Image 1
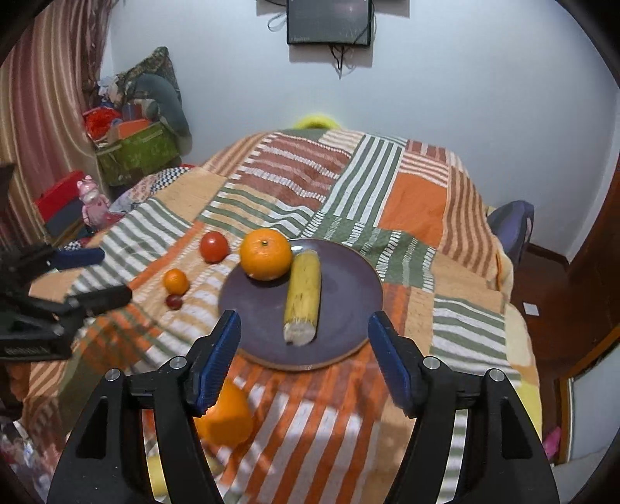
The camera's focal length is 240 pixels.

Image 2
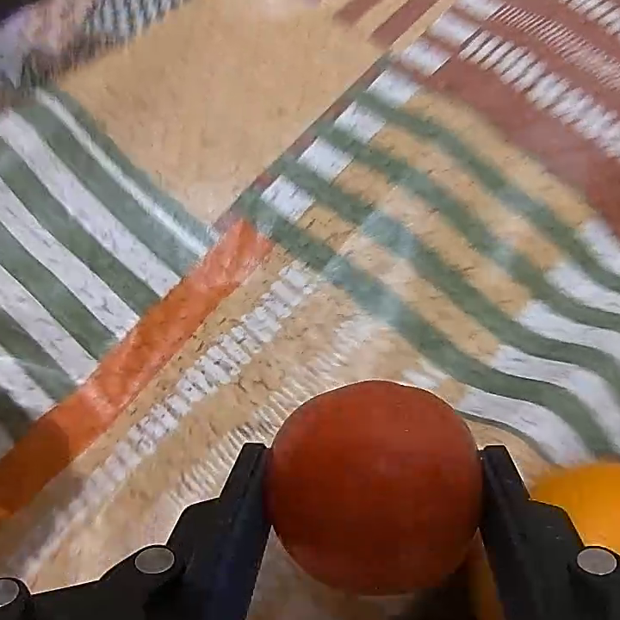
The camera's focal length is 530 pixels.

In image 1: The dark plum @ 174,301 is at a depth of 0.27 m.
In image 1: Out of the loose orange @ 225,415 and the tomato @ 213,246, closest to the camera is the loose orange.
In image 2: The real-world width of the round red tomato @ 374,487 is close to 0.04 m.
